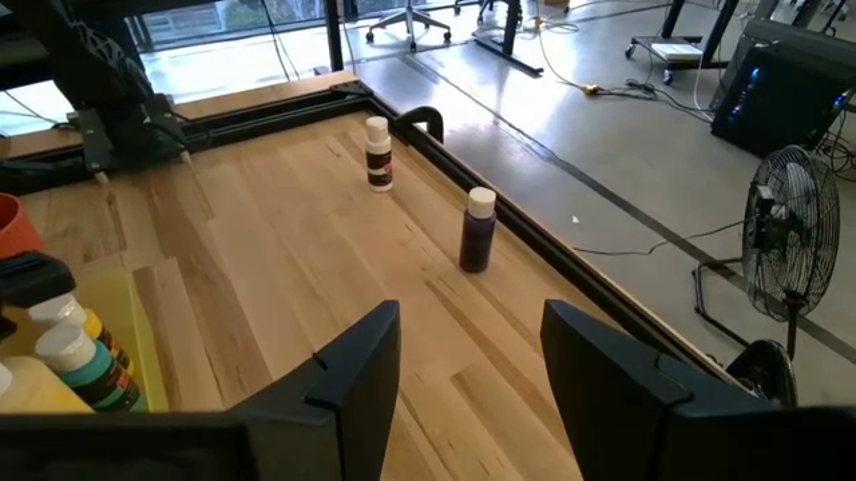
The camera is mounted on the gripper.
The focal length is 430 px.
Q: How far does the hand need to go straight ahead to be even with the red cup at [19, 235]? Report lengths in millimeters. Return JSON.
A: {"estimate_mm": 235}
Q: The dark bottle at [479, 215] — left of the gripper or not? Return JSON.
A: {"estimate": false}
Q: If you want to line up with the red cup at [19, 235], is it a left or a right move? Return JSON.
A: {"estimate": "left"}
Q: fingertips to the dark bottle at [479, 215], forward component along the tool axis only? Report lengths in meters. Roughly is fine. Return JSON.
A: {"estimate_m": 0.33}
